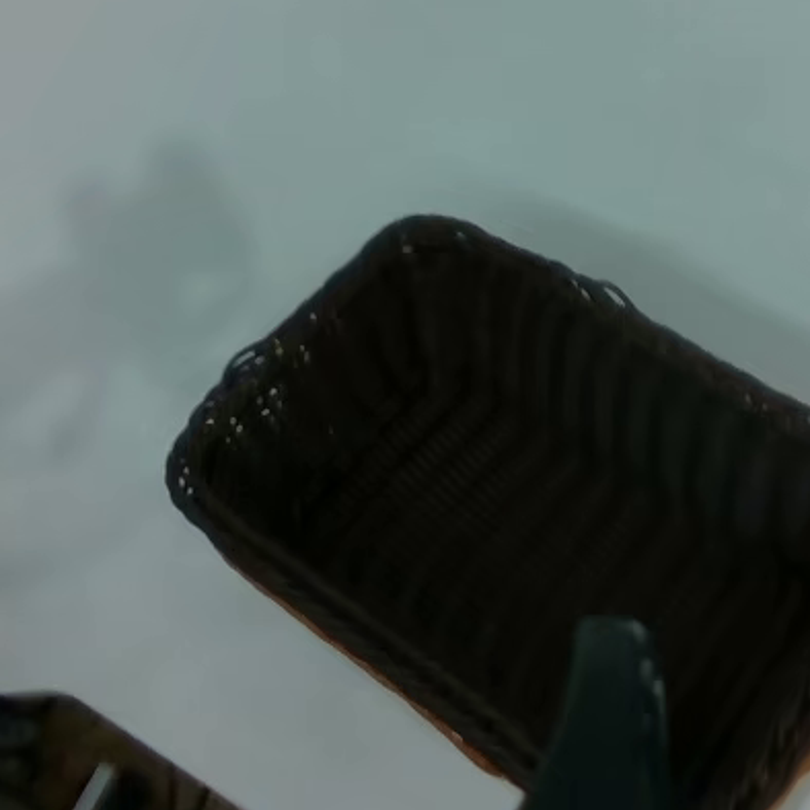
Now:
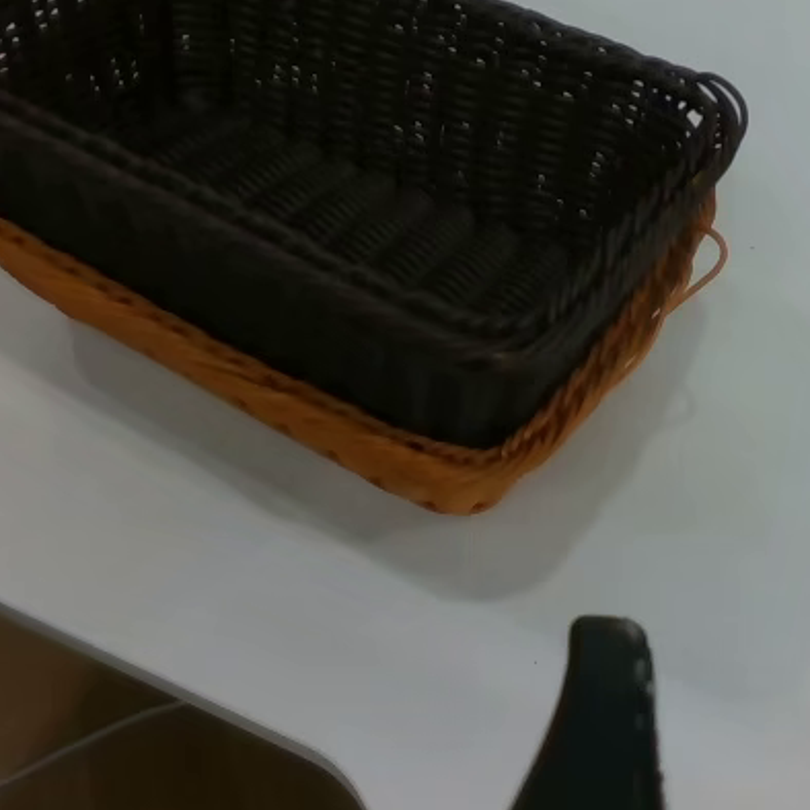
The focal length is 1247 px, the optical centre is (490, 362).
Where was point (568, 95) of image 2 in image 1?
[771, 456]
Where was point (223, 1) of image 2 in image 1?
[460, 313]
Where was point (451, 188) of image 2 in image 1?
[671, 484]
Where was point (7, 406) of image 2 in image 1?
[306, 694]
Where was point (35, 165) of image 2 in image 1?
[305, 598]
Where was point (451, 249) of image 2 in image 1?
[671, 548]
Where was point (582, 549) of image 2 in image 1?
out of view
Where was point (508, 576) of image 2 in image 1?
out of view
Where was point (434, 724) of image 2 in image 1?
out of view
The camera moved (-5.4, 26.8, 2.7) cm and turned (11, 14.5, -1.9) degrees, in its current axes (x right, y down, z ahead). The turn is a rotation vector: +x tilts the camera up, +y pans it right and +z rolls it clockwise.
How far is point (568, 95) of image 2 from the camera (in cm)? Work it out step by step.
Match in image 1: (771, 456)
Lens distortion: small
Without the rotation = (771, 456) rotated by (-11, -14.5, 1.9) degrees = (447, 703)
Disparity in y = 703 - 95 = 608 px
Pixels from centre = 703 - 362 = 341 px
Depth = (focal length * move down - pixels from centre * move ahead) / disparity = (1247 * 26.8 - 341 * 2.7) / 608 = (33419.6 - 920.7) / 608 = 32498.9 / 608 = 53.5 cm
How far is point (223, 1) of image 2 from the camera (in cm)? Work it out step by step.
Match in image 1: (460, 313)
Lens distortion: small
Without the rotation = (460, 313) rotated by (-11, -14.5, 1.9) degrees = (130, 552)
Disparity in y = 552 - 1 = 551 px
Pixels from centre = 552 - 362 = 190 px
Depth = (focal length * move down - pixels from centre * move ahead) / disparity = (1247 * 26.8 - 190 * 2.7) / 551 = (33419.6 - 513) / 551 = 32906.6 / 551 = 59.7 cm
